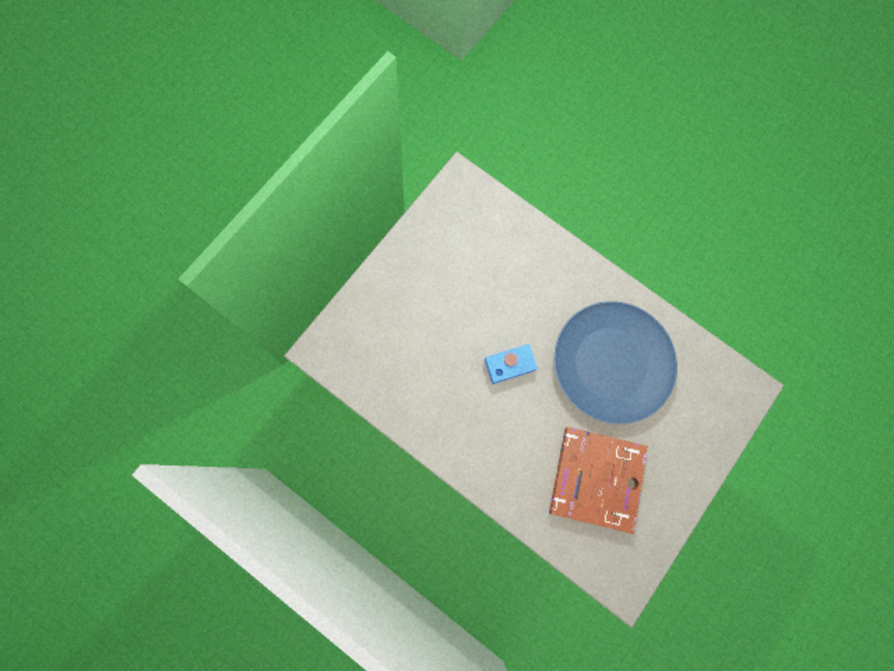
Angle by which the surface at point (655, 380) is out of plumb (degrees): 65°
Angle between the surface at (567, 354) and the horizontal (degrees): 25°
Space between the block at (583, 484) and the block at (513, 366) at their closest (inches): 4.7 in
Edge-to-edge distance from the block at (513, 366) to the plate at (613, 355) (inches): 1.2 in
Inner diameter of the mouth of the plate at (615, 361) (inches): 9.0 in
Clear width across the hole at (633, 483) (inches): 0.8 in
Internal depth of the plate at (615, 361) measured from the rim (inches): 1.0 in
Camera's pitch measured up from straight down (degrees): 13°
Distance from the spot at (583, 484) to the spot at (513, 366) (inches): 9.7 in
